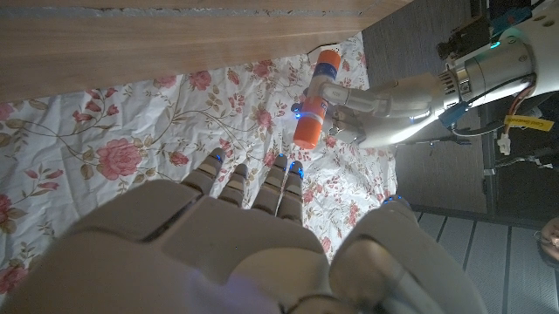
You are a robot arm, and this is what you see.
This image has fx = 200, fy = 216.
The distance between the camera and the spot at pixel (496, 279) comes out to 1301 mm.
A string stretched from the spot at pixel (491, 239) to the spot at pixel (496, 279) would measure 329 mm.
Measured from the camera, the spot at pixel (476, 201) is 1654 mm away.
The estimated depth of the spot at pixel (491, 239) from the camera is 1509 mm.
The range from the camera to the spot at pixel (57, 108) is 383 mm.
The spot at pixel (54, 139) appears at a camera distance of 381 mm.
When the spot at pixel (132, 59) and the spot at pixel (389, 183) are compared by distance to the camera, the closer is the spot at pixel (132, 59).
